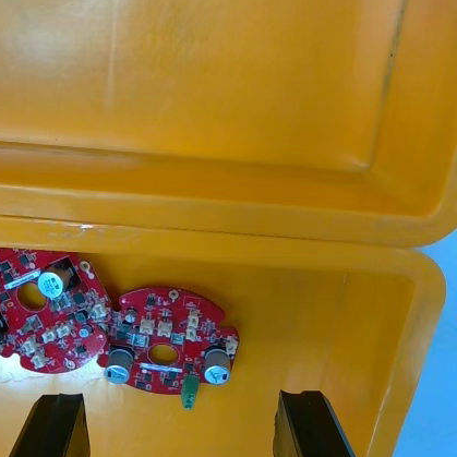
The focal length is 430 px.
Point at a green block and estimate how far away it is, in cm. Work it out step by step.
Position in the image: (190, 385)
Edges: (186, 408), (192, 374)
Span in the image = √((192 - 186)² + (408 - 374)²) = 35 px
Physical span ≈ 2.4 cm
Depth = focal length · physical span / span in the image = 430 · 2.4 / 35 = 29.5 cm
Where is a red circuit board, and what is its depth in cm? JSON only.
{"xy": [172, 317], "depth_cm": 26.5}
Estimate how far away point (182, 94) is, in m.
0.237
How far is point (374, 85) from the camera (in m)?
0.238
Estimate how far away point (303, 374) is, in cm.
29.6
